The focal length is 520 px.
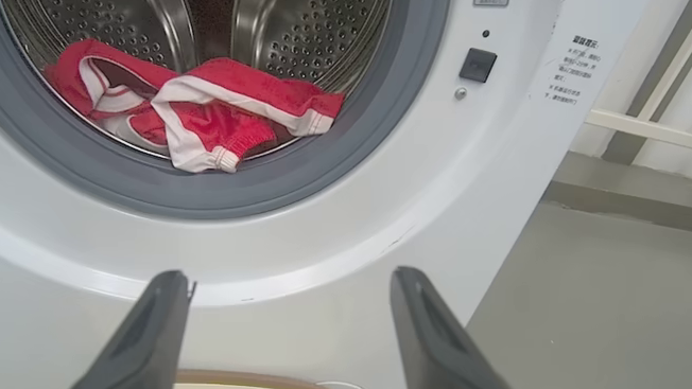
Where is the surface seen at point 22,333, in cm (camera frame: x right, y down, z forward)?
(-28.8, 12.5, 43.3)

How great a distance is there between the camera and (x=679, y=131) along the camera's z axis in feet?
5.059

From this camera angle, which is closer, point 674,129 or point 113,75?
point 113,75

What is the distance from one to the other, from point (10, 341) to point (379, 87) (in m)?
0.393

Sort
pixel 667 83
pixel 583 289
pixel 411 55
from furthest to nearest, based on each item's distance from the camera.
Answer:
pixel 667 83 > pixel 583 289 > pixel 411 55

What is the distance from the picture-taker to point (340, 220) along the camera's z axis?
44.7 cm

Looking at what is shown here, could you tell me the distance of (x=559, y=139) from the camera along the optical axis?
42.4 centimetres

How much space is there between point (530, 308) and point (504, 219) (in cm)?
59.4

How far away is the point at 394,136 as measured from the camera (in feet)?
1.365

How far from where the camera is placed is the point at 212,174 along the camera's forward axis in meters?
0.446

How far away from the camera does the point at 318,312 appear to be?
48.0cm

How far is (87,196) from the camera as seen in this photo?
390mm

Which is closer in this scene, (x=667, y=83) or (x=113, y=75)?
(x=113, y=75)

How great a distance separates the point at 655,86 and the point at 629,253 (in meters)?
0.520

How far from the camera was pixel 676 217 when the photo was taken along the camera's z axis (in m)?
1.465

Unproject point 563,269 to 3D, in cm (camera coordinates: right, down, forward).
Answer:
(44.5, 15.7, 112.8)

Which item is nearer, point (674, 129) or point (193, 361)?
point (193, 361)

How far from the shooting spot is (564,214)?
134.8 cm

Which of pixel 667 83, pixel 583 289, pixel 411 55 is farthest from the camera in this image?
pixel 667 83

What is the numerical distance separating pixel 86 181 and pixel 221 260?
0.430ft

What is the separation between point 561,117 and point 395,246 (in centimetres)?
16.3

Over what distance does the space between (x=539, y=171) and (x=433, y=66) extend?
127 millimetres

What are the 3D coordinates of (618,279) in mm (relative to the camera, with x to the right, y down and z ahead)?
(570, 180, 1158)
